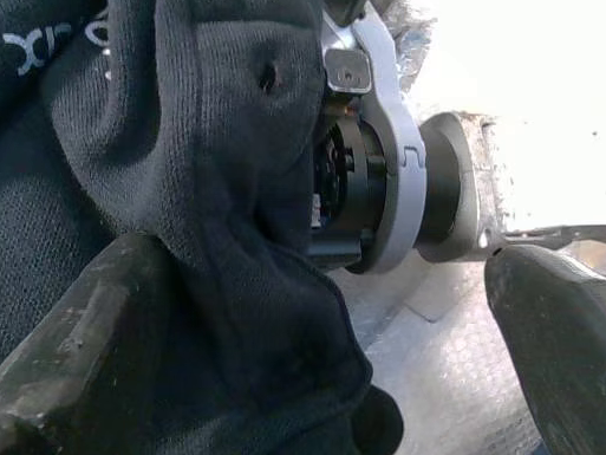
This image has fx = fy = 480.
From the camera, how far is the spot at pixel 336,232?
It's 13.6 centimeters away.
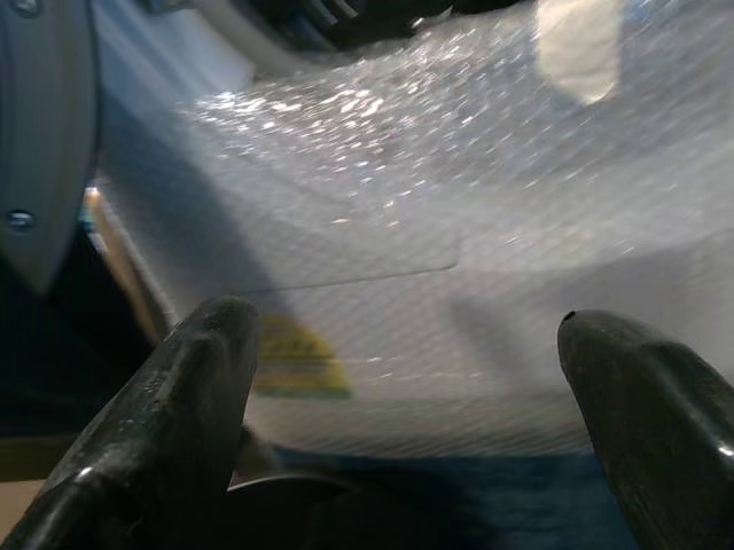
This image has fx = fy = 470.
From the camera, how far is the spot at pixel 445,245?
It's 25.4 centimeters away.
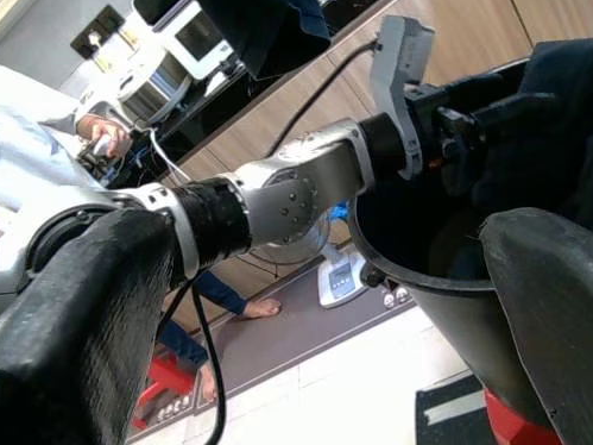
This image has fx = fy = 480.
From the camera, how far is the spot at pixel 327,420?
It's 112.9 centimeters away.
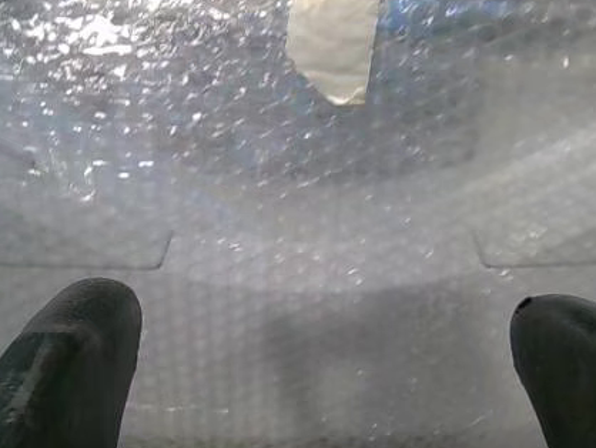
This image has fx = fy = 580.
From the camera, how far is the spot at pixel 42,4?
It's 22.0 centimeters away.
